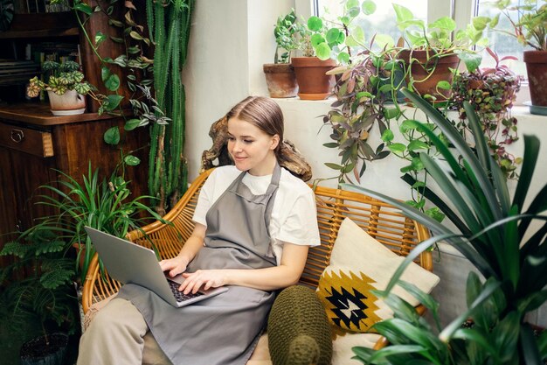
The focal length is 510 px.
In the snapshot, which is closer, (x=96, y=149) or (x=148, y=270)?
(x=148, y=270)

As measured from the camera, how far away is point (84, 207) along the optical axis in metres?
2.15

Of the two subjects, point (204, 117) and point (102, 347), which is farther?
point (204, 117)

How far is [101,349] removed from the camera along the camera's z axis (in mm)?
1579

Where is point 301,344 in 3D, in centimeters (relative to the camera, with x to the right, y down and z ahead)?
(7, 42, 133)

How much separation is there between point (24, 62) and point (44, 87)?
2.45 feet

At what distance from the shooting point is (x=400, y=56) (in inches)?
73.0

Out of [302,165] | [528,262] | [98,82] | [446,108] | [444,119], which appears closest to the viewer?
[528,262]

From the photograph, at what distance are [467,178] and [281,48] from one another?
1.38 m

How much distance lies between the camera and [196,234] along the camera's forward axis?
208 cm

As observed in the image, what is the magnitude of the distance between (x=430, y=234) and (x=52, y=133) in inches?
69.2

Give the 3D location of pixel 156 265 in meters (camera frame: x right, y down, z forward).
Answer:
(-0.35, 0.25, 1.54)

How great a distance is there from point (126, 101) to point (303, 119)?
0.96m

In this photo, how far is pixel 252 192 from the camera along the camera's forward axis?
6.52 feet

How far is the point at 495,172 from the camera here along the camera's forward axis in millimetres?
1267

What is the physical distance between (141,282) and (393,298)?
0.85 m

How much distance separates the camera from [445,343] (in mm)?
1188

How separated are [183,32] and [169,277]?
49.4 inches

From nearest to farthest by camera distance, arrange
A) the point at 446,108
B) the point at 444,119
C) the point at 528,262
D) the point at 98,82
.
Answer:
the point at 528,262 → the point at 444,119 → the point at 446,108 → the point at 98,82

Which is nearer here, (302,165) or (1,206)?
(302,165)

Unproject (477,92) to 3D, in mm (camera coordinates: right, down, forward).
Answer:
(633, -279, 1587)

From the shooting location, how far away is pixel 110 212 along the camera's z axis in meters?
2.20

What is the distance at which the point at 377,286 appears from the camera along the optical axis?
1614 mm
